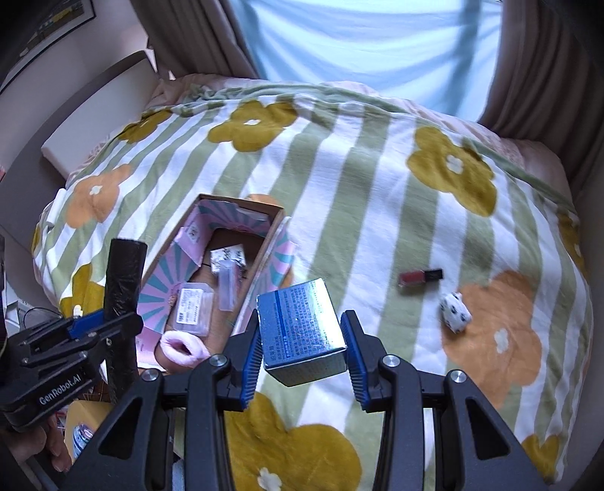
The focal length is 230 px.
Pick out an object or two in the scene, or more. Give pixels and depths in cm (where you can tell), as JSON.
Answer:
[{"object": "dark red lipstick", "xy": [419, 278], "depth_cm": 36.2}, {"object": "pink fluffy ring", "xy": [181, 349]}, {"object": "clear tube", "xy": [227, 287]}, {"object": "box", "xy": [279, 215], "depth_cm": 34.0}, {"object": "flowered striped blanket", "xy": [359, 181], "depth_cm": 45.1}]

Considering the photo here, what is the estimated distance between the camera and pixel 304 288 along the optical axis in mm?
105

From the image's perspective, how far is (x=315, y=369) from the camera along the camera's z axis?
0.091 meters

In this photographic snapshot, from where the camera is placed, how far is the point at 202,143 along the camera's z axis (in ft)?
1.840

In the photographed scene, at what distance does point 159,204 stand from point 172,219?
0.081 metres

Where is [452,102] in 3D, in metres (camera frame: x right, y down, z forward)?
(0.645, -0.664, 0.665)

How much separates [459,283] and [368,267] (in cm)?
18.4

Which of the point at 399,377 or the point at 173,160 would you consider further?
the point at 173,160

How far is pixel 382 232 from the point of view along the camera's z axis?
0.416m

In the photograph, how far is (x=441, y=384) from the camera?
6.1cm

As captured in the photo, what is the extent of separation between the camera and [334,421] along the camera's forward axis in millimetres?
273

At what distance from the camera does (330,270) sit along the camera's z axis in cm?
40.3

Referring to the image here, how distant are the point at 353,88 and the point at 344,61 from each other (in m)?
0.346

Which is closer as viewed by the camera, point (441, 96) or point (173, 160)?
point (173, 160)

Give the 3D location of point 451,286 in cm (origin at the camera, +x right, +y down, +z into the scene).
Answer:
(27.5, 5.2, 36.0)

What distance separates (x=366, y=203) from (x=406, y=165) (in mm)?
142

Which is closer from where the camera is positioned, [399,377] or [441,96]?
[399,377]

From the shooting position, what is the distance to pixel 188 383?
0.062 metres
